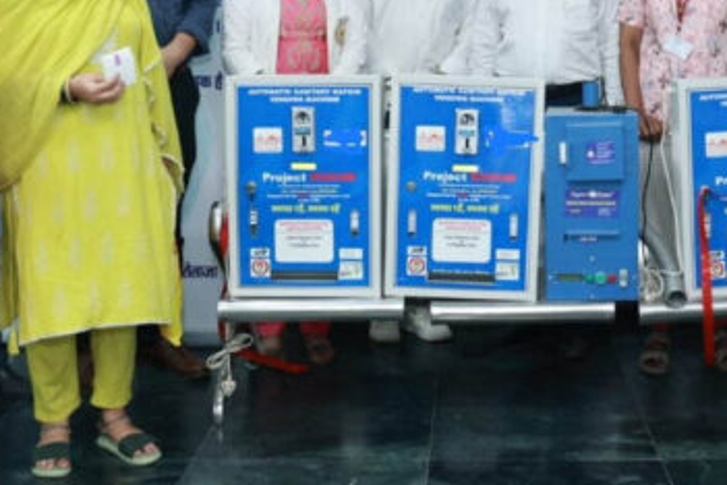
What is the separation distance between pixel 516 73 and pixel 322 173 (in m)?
0.94

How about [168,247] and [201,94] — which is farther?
[201,94]

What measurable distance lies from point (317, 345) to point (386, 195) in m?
0.79

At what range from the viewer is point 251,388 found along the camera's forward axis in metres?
3.74

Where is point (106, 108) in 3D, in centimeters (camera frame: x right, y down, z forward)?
(-63, -33, 298)

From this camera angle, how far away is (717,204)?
3.23 metres

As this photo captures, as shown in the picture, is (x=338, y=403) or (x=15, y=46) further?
(x=338, y=403)

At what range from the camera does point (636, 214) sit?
329cm

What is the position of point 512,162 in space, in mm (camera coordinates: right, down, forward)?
(425, -227, 3300)

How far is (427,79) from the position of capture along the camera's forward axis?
3.29 m

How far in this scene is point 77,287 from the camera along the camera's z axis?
3016 mm

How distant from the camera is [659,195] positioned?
12.1ft

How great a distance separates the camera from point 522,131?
3283mm

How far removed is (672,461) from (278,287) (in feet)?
3.97

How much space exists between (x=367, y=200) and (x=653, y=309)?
0.89 meters

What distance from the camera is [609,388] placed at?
3618 mm

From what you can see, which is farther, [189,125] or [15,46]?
[189,125]

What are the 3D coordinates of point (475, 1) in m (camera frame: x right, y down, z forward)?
(0.42, -0.92, 4.40)

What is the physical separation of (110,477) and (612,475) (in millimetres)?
1252

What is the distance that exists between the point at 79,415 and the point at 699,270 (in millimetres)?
1831

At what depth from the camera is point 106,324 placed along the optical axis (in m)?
3.04
